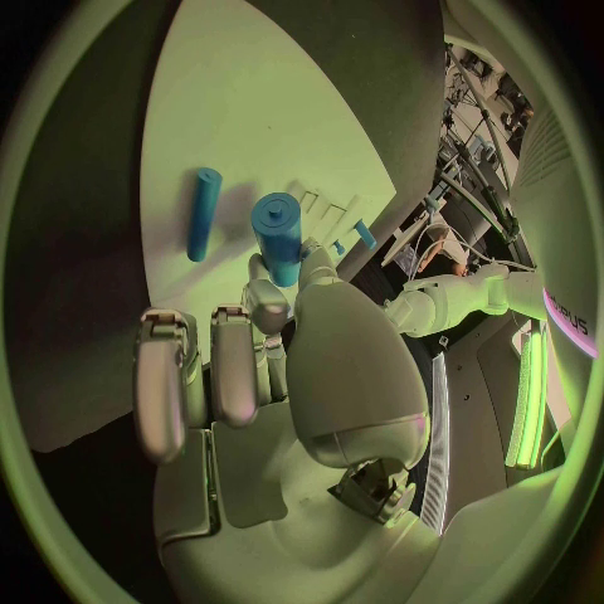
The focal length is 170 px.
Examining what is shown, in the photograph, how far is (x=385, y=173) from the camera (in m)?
0.207

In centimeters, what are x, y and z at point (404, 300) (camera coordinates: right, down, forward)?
(23.9, -0.1, 33.4)

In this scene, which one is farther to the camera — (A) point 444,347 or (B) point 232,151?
(A) point 444,347

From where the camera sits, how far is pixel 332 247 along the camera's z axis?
27.9 centimetres

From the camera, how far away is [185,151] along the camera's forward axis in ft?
0.203

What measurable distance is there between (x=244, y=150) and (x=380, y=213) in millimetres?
338

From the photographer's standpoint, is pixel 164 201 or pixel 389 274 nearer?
pixel 164 201

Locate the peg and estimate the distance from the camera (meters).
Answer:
(201, 212), 0.081 meters

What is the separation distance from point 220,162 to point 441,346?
3448mm

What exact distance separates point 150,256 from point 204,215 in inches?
1.89

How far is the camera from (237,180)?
9.6 centimetres

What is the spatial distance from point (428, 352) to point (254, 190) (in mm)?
3359

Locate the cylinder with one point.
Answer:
[277, 234]

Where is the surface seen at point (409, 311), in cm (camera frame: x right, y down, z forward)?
(24.4, 1.8, 32.1)

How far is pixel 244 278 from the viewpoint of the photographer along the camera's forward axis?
0.628 feet

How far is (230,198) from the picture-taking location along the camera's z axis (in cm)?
10.3

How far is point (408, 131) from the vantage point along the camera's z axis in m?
0.157

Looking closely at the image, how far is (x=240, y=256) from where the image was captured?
6.19 inches

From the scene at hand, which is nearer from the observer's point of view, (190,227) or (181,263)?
(190,227)
